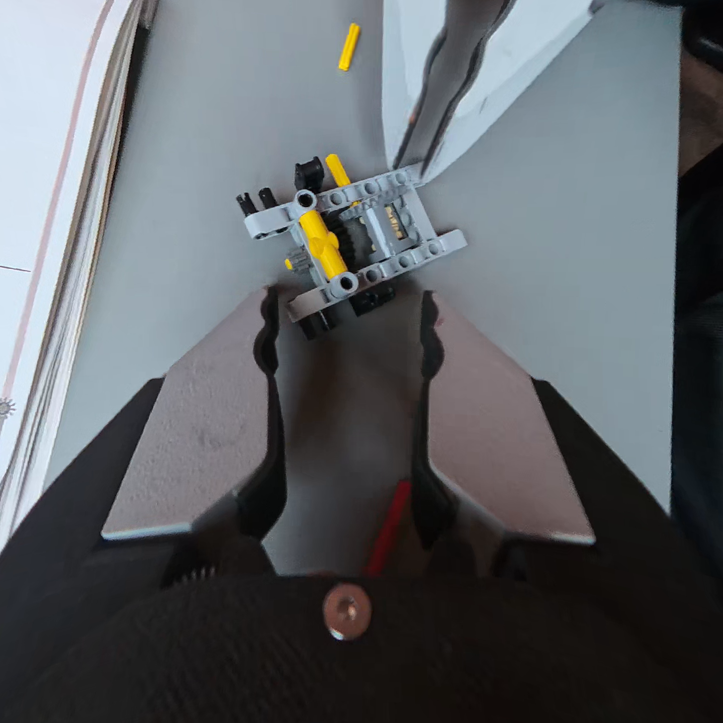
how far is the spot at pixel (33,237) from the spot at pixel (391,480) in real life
146 millimeters
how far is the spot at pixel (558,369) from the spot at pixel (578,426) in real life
117 millimeters
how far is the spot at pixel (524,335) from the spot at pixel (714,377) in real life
122 millimeters
